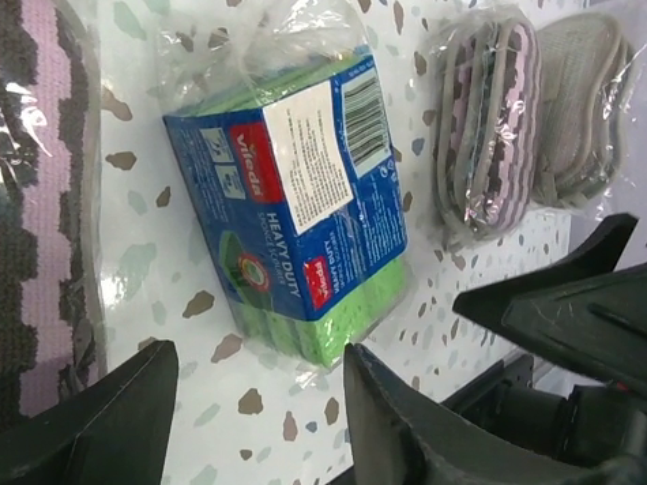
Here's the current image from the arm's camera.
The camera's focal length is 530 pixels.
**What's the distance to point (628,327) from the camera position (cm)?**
23.3

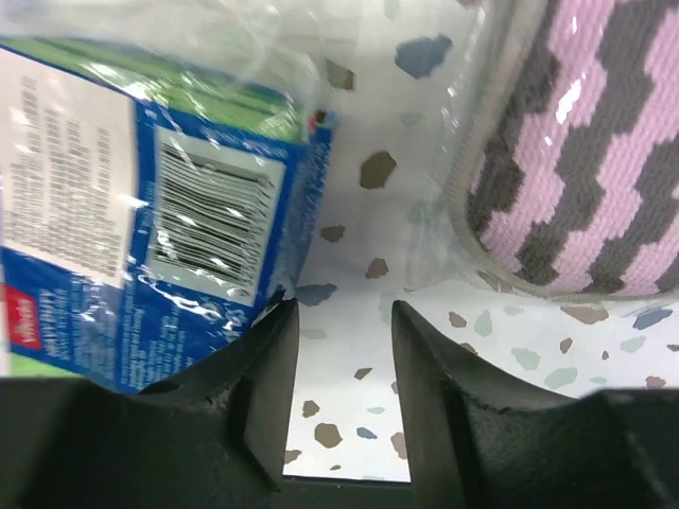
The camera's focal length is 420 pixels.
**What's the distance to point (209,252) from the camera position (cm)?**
10.5

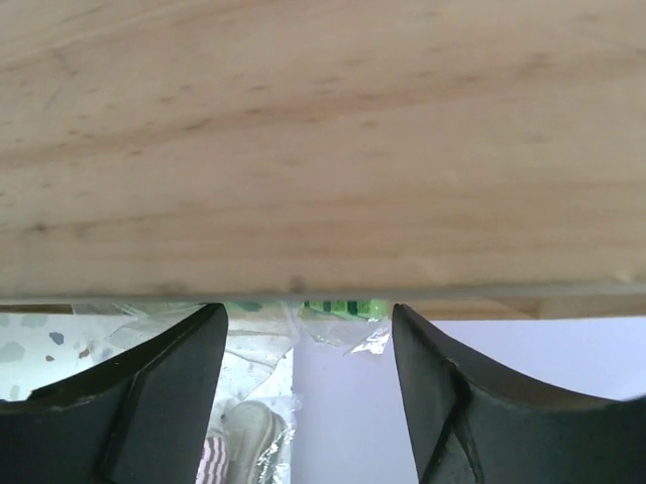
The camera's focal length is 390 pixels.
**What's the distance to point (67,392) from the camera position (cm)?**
7.0

